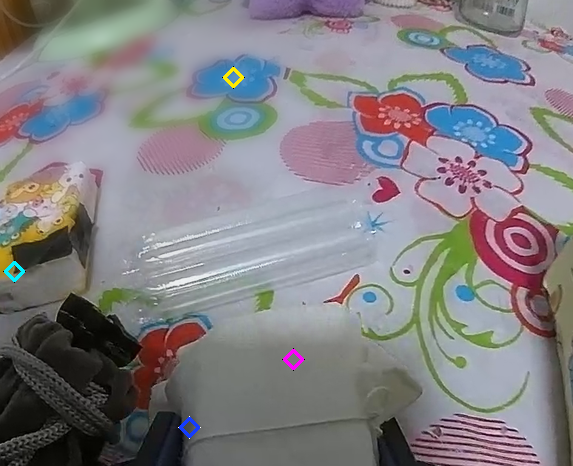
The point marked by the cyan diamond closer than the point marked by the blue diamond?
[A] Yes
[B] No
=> [B] No
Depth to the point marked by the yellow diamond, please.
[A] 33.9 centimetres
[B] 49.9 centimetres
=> [A] 33.9 centimetres
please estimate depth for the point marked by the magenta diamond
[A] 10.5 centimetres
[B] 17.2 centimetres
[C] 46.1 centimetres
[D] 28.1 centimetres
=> [A] 10.5 centimetres
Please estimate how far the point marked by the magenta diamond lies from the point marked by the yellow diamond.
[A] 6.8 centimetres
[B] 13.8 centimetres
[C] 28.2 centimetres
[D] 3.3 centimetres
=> [C] 28.2 centimetres
